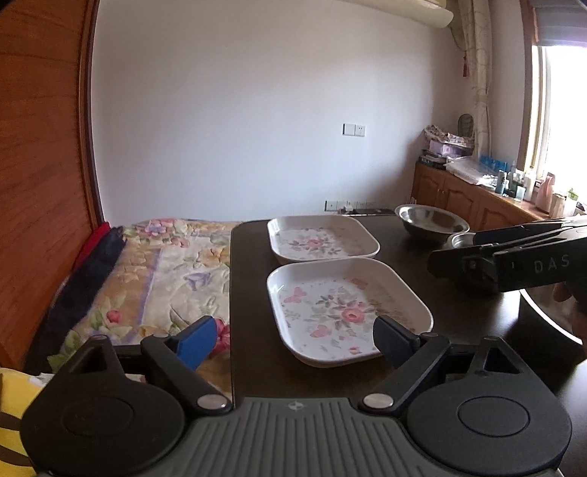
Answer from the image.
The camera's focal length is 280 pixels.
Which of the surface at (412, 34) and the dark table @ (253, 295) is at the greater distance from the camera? the surface at (412, 34)
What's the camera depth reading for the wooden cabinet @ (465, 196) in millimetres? 1469mm
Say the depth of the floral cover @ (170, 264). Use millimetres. 840mm
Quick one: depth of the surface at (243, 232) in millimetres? 415mm
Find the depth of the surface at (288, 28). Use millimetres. 1422mm
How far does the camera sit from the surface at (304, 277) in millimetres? 302mm
